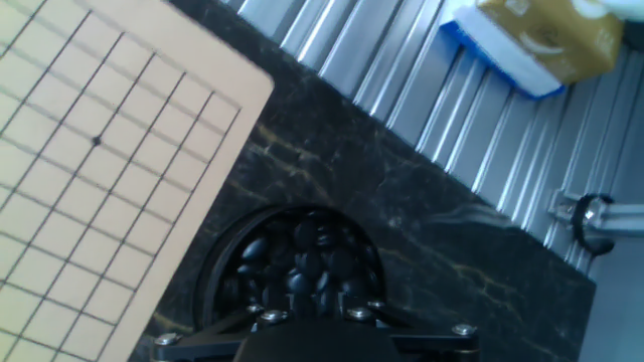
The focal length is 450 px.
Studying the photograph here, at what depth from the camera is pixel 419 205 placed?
40.8cm

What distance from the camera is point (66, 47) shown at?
0.281m

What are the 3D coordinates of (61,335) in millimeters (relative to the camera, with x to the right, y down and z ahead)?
(-156, 94, 271)

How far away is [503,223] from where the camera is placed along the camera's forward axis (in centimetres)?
46.0

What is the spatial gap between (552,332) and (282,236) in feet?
1.163

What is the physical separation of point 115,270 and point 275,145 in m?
0.138

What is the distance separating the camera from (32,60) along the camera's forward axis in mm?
271

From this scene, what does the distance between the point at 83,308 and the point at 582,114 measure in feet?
1.781

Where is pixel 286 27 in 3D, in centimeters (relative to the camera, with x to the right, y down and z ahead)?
(-3.0, -11.7, 35.7)

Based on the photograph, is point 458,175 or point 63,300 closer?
point 63,300

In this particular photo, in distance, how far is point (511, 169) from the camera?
0.474 m

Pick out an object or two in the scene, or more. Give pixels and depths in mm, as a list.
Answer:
- bowl (297, 266): 305 mm

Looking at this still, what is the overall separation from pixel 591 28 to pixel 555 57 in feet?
0.118

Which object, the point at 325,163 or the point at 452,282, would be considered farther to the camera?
the point at 452,282

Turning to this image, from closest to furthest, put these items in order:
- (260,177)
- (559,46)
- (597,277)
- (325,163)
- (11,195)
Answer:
(11,195) < (260,177) < (325,163) < (559,46) < (597,277)

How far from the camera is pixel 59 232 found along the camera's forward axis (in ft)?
0.898

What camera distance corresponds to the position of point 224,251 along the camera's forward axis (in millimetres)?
273

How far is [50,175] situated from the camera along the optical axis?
10.74 inches
